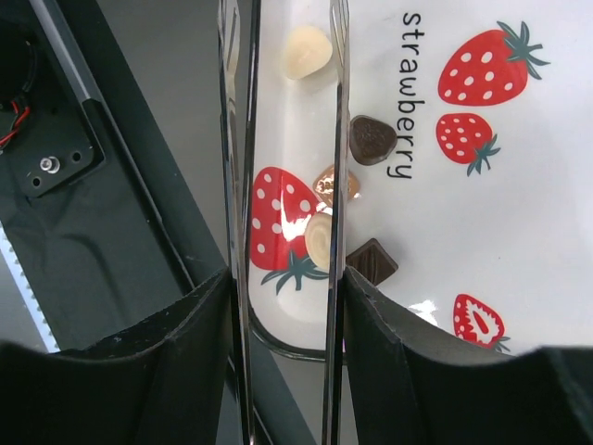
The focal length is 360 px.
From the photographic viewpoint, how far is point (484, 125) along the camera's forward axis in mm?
229

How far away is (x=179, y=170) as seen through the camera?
275 mm

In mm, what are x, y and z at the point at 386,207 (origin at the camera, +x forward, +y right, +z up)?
(242, 60, 12)

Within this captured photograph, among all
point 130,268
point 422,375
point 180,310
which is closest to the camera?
point 422,375

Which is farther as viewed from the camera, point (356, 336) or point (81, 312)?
point (81, 312)

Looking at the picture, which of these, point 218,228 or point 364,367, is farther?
point 218,228

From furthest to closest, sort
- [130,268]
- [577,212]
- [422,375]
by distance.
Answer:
[130,268] → [577,212] → [422,375]

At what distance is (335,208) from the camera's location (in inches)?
9.52

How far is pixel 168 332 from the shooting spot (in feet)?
0.266

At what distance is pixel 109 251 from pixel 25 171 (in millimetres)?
93

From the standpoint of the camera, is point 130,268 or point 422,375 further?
point 130,268

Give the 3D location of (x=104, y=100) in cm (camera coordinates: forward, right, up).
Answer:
(28.6, -15.3, 10.0)

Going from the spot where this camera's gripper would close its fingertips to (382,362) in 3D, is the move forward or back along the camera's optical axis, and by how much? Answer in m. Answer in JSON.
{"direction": "back", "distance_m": 0.068}

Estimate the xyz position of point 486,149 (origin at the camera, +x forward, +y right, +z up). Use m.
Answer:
(0.230, 0.121, 0.048)

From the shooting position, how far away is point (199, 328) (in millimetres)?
89

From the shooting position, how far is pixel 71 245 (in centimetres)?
28.1

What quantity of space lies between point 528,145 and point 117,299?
0.307m

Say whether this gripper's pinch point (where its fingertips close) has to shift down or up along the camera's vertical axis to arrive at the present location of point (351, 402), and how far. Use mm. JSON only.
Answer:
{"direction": "down", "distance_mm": 105}

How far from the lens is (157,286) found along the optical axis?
0.897ft

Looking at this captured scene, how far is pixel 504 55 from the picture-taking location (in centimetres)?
22.5

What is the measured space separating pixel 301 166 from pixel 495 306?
0.156 m

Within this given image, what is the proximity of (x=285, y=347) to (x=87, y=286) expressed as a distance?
163 mm

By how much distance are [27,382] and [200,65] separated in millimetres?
265

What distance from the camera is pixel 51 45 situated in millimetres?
277

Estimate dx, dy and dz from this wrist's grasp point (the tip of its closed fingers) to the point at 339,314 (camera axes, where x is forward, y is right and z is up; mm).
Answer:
(-14, 20, -13)

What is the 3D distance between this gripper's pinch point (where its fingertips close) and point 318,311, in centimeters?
11.0

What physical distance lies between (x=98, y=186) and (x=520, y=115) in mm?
300
